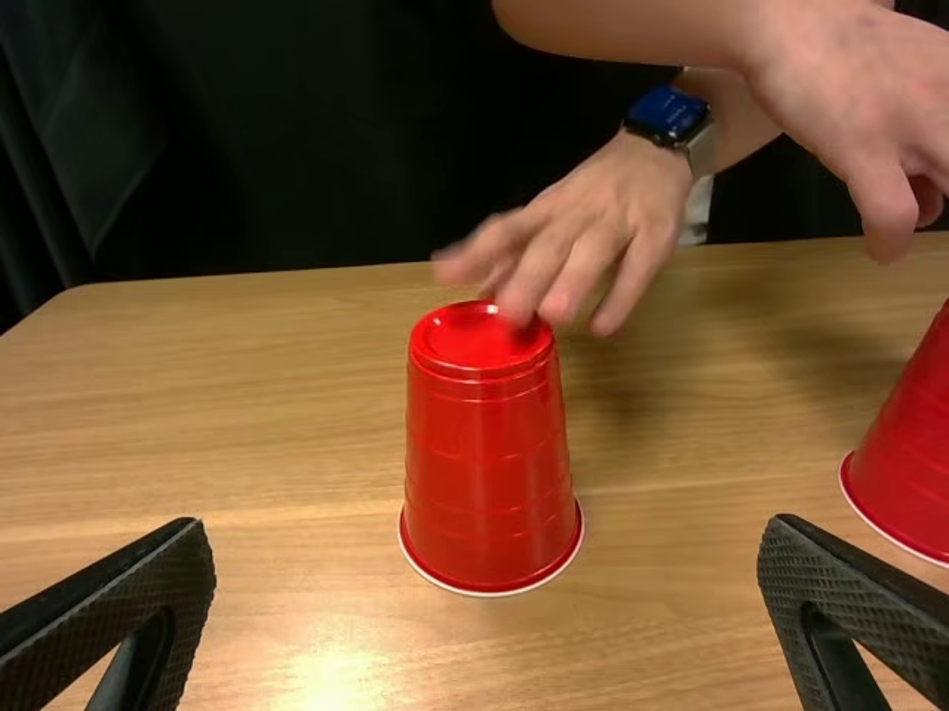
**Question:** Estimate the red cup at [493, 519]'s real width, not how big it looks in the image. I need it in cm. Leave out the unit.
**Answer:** 7.2

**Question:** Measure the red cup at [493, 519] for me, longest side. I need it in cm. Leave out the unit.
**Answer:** 13.4

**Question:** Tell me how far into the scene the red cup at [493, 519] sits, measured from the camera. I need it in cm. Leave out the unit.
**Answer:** 25.2

